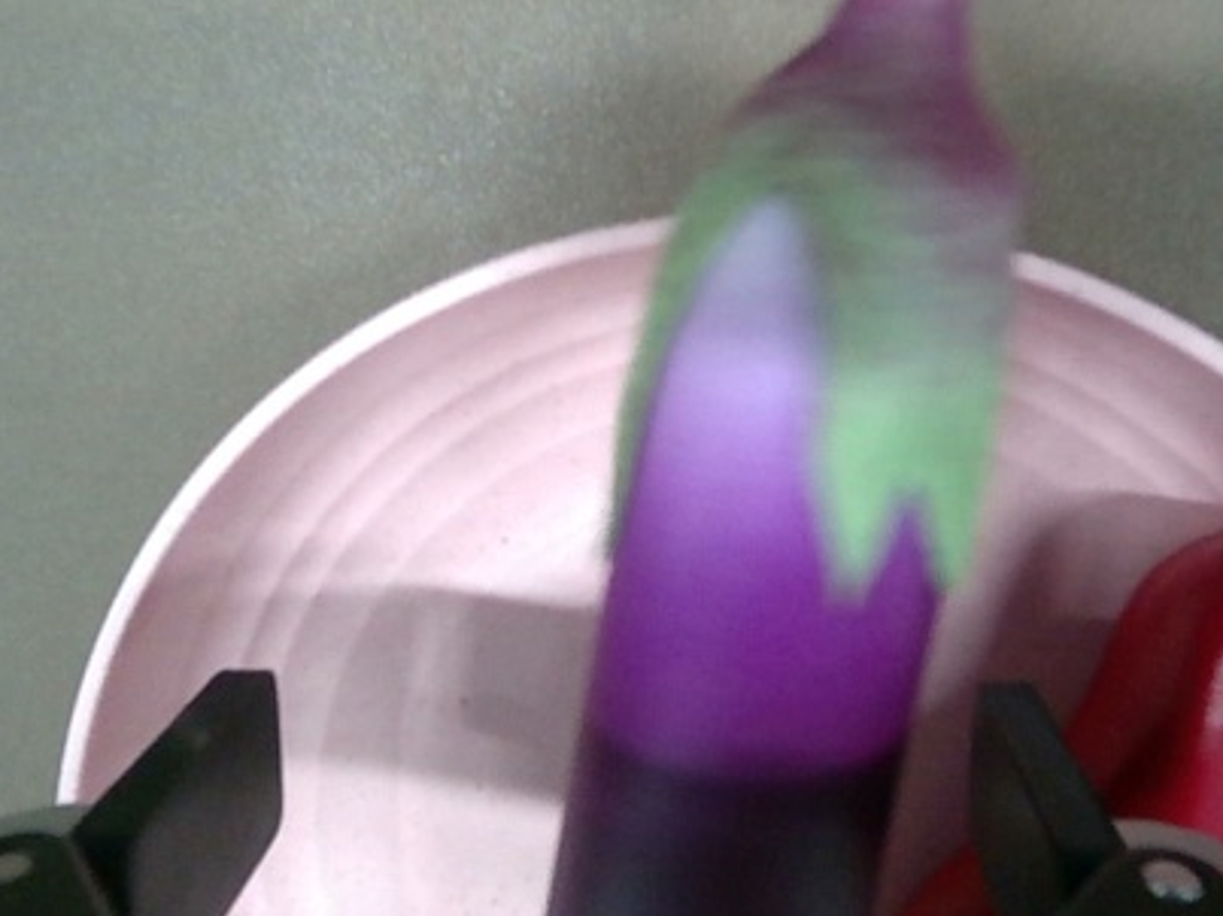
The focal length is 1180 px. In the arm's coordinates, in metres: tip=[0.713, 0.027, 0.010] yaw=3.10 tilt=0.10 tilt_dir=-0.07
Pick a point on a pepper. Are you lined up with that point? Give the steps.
Pepper: pixel (1215, 723)
Spot straight below the gripper: (627, 748)
Gap right in the picture ≈ 0.073 m
Gap up in the picture ≈ 0.014 m
Picture right, in the arm's axes = (cos(yaw), sin(yaw)) = (cos(3.10), sin(3.10)) = (-0.999, 0.042)
Picture up, in the arm's axes = (-sin(yaw), cos(yaw)) = (-0.042, -0.999)
Move = gap right × picture right + gap up × picture up = 0.073 × (-0.999, 0.042) + 0.014 × (-0.042, -0.999) = (-0.074, -0.011) m
Goal = tip + move = (0.713, 0.027) + (-0.074, -0.011) = (0.639, 0.016) m
Distance to move = √((-0.074)² + (-0.011)²) = 0.075 m
Lined up (within 0.02 m)? 0.075 ≥ 0.02, so no
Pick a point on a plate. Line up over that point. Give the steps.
Plate: pixel (383, 541)
Spot straight below the gripper: (627, 748)
Gap right in the picture ≈ -0.036 m
Gap up in the picture ≈ 0.028 m
Picture right, in the arm's axes = (cos(yaw), sin(yaw)) = (cos(3.10), sin(3.10)) = (-0.999, 0.042)
Picture up, in the arm's axes = (-sin(yaw), cos(yaw)) = (-0.042, -0.999)
Move = gap right × picture right + gap up × picture up = -0.036 × (-0.999, 0.042) + 0.028 × (-0.042, -0.999) = (0.035, -0.029) m
Goal = tip + move = (0.713, 0.027) + (0.035, -0.029) = (0.748, -0.002) m
Distance to move = √(0.035² + (-0.029)²) = 0.045 m
Lined up already (within 0.02 m)? 0.045 ≥ 0.02, so no
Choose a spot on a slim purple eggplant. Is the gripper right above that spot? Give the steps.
Slim purple eggplant: pixel (817, 374)
Spot straight below the gripper: (627, 748)
Gap right in the picture ≈ 0.028 m
Gap up in the picture ≈ 0.059 m
Picture right, in the arm's axes = (cos(yaw), sin(yaw)) = (cos(3.10), sin(3.10)) = (-0.999, 0.042)
Picture up, in the arm's axes = (-sin(yaw), cos(yaw)) = (-0.042, -0.999)
Move = gap right × picture right + gap up × picture up = 0.028 × (-0.999, 0.042) + 0.059 × (-0.042, -0.999) = (-0.030, -0.058) m
Goal = tip + move = (0.713, 0.027) + (-0.030, -0.058) = (0.683, -0.031) m
Distance to move = √((-0.030)² + (-0.058)²) = 0.065 m
Lined up (within 0.02 m)? 0.065 ≥ 0.02, so no
